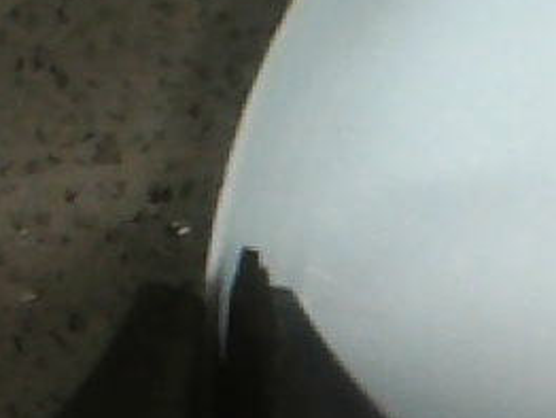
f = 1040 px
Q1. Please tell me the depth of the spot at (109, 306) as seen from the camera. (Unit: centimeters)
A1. 14

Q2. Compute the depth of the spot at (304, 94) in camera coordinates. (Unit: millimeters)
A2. 150

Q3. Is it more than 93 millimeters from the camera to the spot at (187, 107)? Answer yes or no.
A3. Yes

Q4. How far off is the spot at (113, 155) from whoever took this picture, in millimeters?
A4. 143

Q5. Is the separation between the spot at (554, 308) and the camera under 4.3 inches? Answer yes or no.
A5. No

